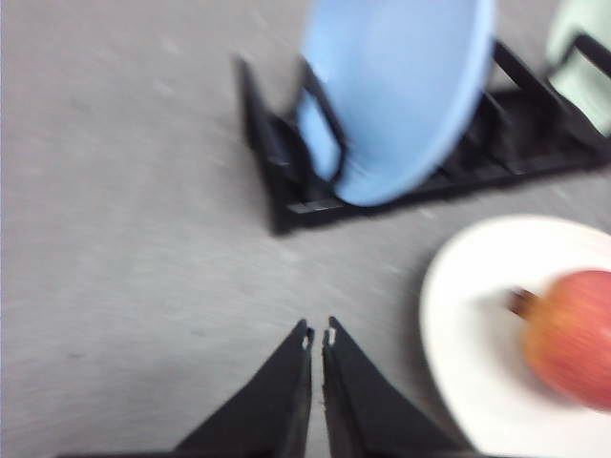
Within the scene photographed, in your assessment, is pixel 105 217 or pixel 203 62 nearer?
pixel 105 217

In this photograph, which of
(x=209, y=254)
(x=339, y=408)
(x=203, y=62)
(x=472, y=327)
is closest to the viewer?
(x=339, y=408)

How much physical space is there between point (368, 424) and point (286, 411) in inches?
0.58

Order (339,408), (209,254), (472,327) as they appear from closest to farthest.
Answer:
(339,408) < (472,327) < (209,254)

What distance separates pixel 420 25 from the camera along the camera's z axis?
0.30m

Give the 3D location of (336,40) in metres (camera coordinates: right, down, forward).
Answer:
(0.016, -0.165, 0.381)

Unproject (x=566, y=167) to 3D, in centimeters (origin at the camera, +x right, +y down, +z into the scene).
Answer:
(22.2, -5.5, 39.0)

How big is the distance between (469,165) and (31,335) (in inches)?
13.48

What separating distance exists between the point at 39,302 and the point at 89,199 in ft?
0.30

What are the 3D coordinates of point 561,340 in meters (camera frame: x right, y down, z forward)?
(0.129, 0.059, 0.230)

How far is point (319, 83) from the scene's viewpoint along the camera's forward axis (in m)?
0.33

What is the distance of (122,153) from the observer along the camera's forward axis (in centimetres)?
38.2

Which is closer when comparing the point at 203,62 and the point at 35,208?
the point at 35,208

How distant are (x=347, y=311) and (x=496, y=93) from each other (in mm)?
292

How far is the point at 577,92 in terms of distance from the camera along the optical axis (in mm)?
437

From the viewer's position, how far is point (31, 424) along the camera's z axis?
245 millimetres

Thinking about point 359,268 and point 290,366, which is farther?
point 359,268

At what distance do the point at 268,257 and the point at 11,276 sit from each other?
0.580ft

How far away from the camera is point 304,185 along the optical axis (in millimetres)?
343

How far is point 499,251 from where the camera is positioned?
32.5 centimetres

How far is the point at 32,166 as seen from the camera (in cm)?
36.5

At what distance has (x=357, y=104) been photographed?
1.199ft

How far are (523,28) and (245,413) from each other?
0.64 meters
